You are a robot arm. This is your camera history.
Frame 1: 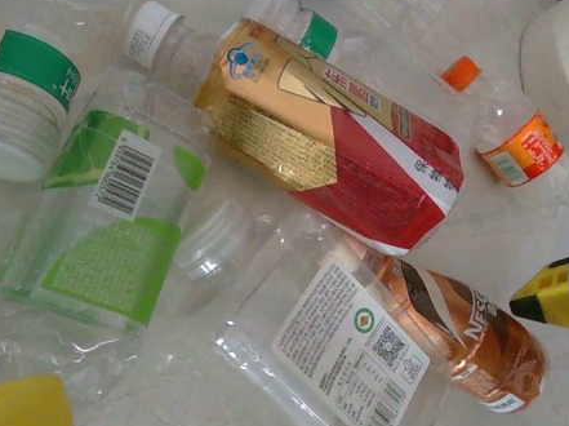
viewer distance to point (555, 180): 0.402 m
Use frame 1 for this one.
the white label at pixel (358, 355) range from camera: 0.249 m
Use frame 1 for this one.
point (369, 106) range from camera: 0.252 m
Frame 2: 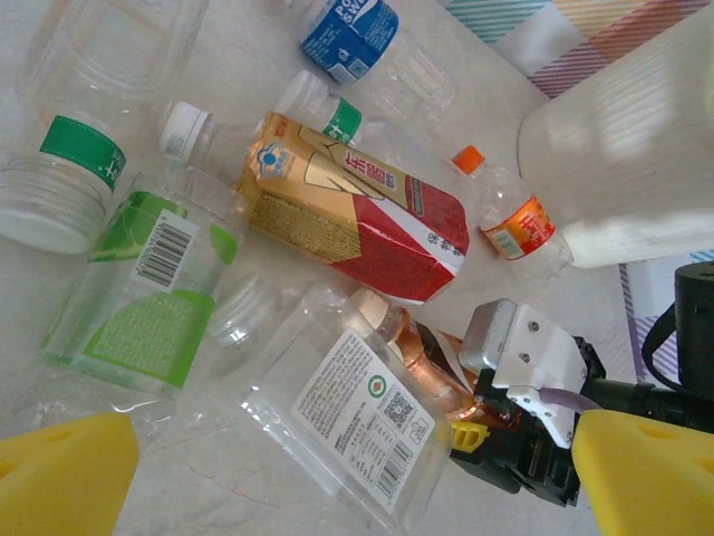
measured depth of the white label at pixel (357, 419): 0.235 m
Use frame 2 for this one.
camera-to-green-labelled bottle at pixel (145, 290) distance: 0.175 m
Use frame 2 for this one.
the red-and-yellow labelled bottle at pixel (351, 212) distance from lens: 0.232 m
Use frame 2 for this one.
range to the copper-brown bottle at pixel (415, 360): 0.266 m
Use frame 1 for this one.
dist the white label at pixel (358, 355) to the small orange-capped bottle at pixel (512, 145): 0.242 m
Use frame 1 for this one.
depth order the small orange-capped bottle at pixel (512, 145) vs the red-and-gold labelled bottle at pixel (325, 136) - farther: the small orange-capped bottle
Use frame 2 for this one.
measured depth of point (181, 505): 0.216 m
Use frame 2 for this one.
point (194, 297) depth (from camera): 0.188 m
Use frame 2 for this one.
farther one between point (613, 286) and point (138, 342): point (613, 286)
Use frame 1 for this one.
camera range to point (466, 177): 0.416 m
